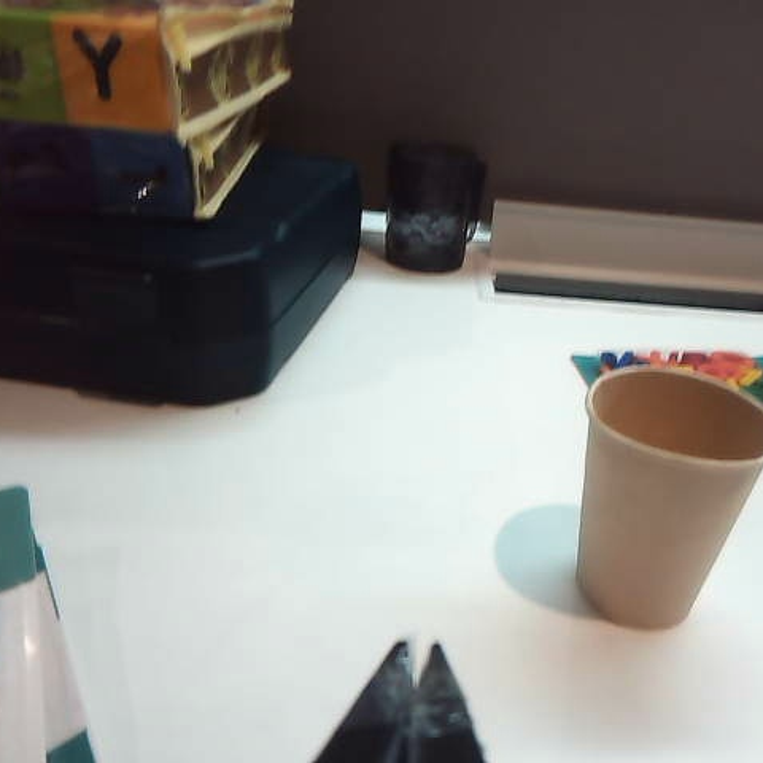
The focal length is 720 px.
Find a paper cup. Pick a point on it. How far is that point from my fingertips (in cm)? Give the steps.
Where the fingertips would meet: at (415, 672), depth ≈ 9.5 cm
Paper cup: at (660, 469), depth ≈ 26.1 cm
Forward = object depth − fingertip depth = 26.1 − 9.5 = 16.6 cm
Right of the fingertips ≈ 7.2 cm
Down from the fingertips ≈ -0.7 cm
Total distance = √(forward² + right² + down²) = √(16.6² + 7.2² + (-0.7)²) = 18.1 cm
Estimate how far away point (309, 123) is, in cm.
65.1
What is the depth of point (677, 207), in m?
0.720
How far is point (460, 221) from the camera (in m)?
0.645
